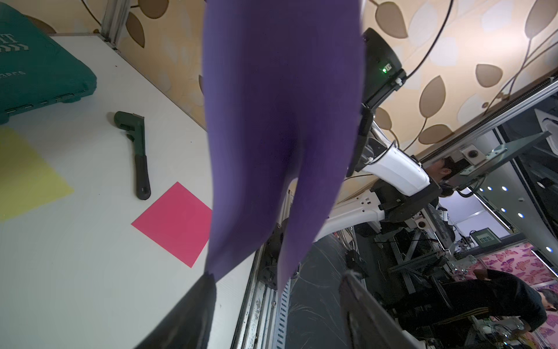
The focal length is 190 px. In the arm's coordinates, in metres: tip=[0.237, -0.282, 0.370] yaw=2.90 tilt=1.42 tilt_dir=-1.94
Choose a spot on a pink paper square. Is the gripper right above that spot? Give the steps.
Pink paper square: at (175, 222)
Going straight down, the gripper lands at: (278, 284)
Gap right in the picture ≈ -0.012 m
Gap up in the picture ≈ 0.241 m
Picture right, in the arm's axes = (cos(yaw), sin(yaw)) = (cos(2.90), sin(2.90)) = (-0.971, 0.239)
Picture up, in the arm's axes = (-sin(yaw), cos(yaw)) = (-0.239, -0.971)
Move = gap right * picture right + gap up * picture up = -0.012 * (-0.971, 0.239) + 0.241 * (-0.239, -0.971) = (-0.046, -0.237) m
Target = tip + move = (0.237, -0.282) + (-0.046, -0.237) = (0.191, -0.519) m
Length of the move = sqrt((-0.046)^2 + (-0.237)^2) = 0.241 m
Lined up (within 0.02 m)? 0.241 >= 0.02, so no
